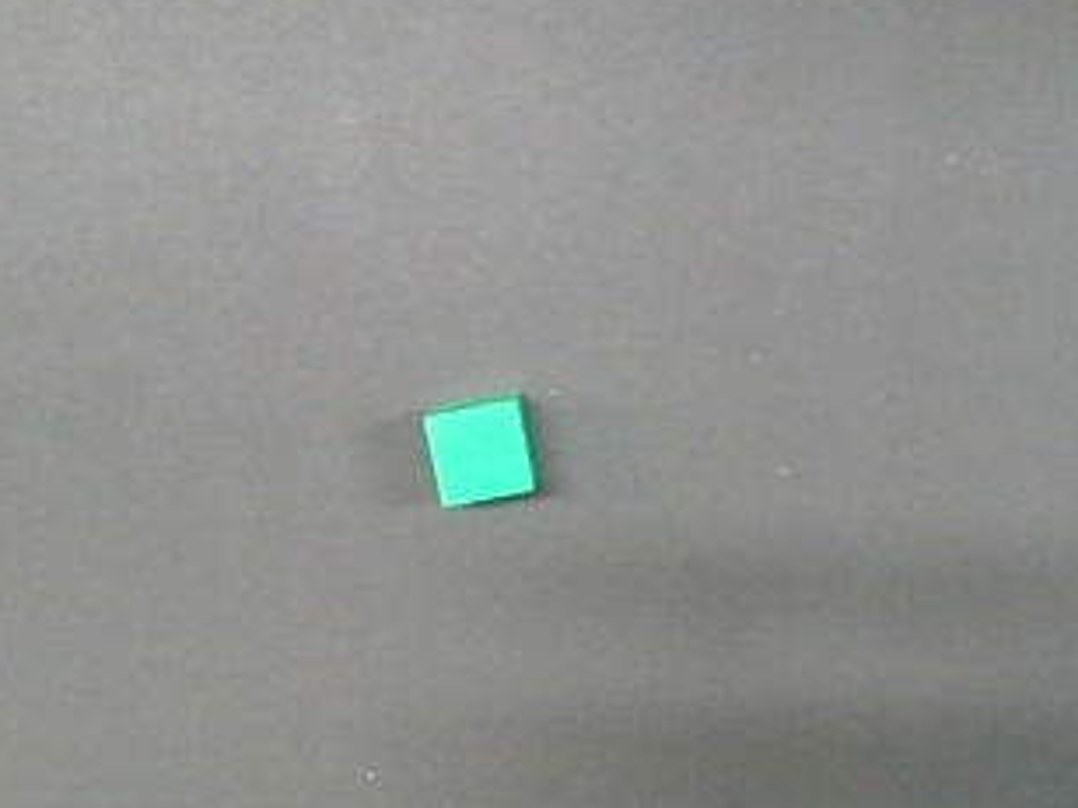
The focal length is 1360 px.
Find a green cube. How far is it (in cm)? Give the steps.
Position in the image: (477, 438)
Opposite edges: (473, 405), (489, 502)
Size in the image = √((489 - 473)² + (502 - 405)²) = 98 px
Actual size ≈ 3.7 cm
Depth = focal length × actual size / size in the image = 1360 × 3.7 / 98 = 51.3 cm
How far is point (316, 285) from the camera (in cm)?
53.6
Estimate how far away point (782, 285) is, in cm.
53.1
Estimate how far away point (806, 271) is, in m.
0.529
